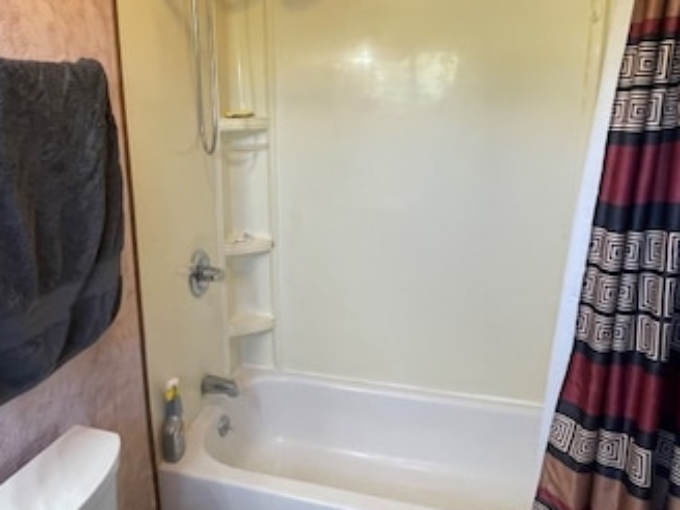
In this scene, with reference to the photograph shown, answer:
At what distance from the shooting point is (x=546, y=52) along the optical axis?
1.88 meters

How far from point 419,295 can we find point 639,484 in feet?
3.42

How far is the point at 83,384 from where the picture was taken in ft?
4.41

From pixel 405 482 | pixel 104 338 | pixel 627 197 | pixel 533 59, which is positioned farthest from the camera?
pixel 405 482

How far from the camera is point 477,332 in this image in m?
2.16

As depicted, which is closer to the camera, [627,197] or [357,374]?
[627,197]

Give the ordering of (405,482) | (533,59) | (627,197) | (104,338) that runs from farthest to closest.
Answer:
1. (405,482)
2. (533,59)
3. (104,338)
4. (627,197)

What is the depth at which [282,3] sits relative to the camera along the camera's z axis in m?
1.99

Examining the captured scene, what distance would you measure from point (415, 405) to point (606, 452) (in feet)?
3.37

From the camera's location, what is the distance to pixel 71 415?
130 centimetres

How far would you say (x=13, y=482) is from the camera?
3.45 ft

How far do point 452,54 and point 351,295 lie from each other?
38.4 inches

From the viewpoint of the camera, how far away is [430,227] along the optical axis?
6.92 ft

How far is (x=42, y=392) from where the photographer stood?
47.1 inches

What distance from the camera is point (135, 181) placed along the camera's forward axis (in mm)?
1505

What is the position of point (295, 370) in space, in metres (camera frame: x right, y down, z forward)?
(-0.21, 0.49, 2.38)

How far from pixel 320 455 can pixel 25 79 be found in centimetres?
186

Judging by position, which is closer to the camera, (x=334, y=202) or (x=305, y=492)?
(x=305, y=492)

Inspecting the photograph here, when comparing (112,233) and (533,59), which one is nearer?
(112,233)

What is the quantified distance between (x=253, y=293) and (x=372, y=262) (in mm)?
528

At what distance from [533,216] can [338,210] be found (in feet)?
2.27

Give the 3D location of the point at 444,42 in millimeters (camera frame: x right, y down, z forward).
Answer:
(348, -740, 1929)

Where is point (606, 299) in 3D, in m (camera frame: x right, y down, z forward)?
(0.54, 0.09, 1.23)
